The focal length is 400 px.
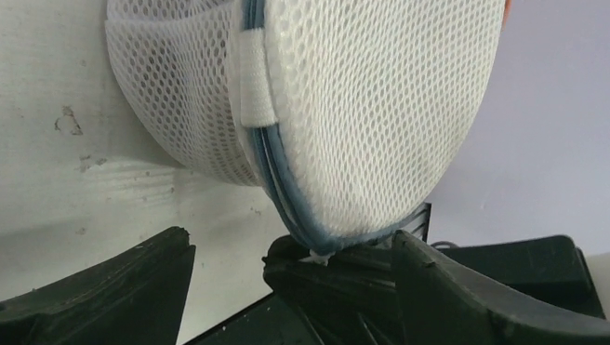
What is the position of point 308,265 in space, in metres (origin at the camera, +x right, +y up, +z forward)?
(0.001, -0.036, 0.154)

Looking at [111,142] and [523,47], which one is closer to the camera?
[111,142]

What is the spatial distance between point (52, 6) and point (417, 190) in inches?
6.92

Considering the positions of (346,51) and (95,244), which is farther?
(95,244)

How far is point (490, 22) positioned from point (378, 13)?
78mm

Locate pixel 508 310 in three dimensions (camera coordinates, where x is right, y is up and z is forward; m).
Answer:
(0.038, -0.026, 0.073)

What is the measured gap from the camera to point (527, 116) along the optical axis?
0.678 metres

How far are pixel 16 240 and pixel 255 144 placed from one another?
0.124m

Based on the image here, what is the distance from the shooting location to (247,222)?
0.306 meters

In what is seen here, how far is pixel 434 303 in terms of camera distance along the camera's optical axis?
9.6 centimetres

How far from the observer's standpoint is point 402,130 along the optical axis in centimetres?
16.4

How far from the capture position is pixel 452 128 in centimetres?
19.2

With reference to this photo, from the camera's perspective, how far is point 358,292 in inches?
5.76

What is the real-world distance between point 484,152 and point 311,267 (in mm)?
654

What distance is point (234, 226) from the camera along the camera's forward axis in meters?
0.293

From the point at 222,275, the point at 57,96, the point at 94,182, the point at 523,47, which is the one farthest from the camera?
the point at 523,47

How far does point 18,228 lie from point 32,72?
65 millimetres

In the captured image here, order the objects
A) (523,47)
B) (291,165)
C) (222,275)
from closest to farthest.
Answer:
(291,165) → (222,275) → (523,47)

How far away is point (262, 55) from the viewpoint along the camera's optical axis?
0.112 metres

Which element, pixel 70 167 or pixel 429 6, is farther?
pixel 70 167

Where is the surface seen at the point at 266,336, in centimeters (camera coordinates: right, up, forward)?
(-3.4, -14.5, 35.0)

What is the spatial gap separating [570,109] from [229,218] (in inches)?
24.11

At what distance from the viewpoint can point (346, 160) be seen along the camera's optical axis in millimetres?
144
